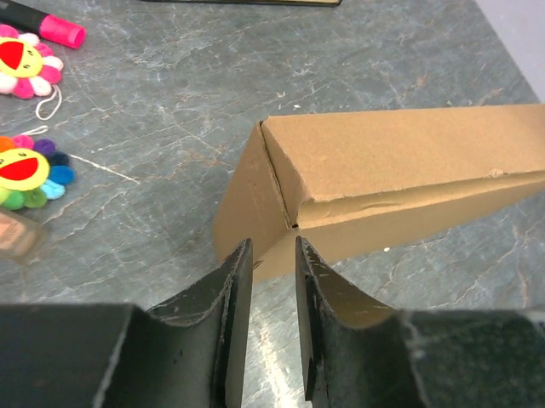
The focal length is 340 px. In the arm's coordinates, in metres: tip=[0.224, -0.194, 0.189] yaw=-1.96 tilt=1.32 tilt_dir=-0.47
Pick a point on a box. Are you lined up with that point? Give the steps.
Box: pixel (360, 182)
Where the gripper would land if it went straight down: (214, 301)
Gap right in the picture ≈ 0.034 m
Gap up in the picture ≈ 0.027 m
Picture right, in the arm's axes = (cos(yaw), sin(yaw)) = (cos(-1.96), sin(-1.96)) = (-0.379, -0.925)
Picture up, in the arm's axes = (-sin(yaw), cos(yaw)) = (0.925, -0.379)
Move = gap right × picture right + gap up × picture up = 0.034 × (-0.379, -0.925) + 0.027 × (0.925, -0.379) = (0.012, -0.042) m
Target = tip + move = (0.224, -0.194) + (0.012, -0.042) = (0.236, -0.236) m
Length of the move = √(0.012² + (-0.042)²) = 0.044 m
Lined up (within 0.02 m)? 0.044 ≥ 0.02, so no
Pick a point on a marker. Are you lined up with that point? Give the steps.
Marker: pixel (27, 19)
Where the gripper would land if it went straight down: (214, 301)
Gap right in the picture ≈ -0.208 m
Gap up in the picture ≈ 0.259 m
Picture right, in the arm's axes = (cos(yaw), sin(yaw)) = (cos(-1.96), sin(-1.96)) = (-0.379, -0.925)
Picture up, in the arm's axes = (-sin(yaw), cos(yaw)) = (0.925, -0.379)
Move = gap right × picture right + gap up × picture up = -0.208 × (-0.379, -0.925) + 0.259 × (0.925, -0.379) = (0.318, 0.094) m
Target = tip + move = (0.224, -0.194) + (0.318, 0.094) = (0.542, -0.100) m
Length of the move = √(0.318² + 0.094²) = 0.332 m
Lined up (within 0.02 m)? 0.332 ≥ 0.02, so no
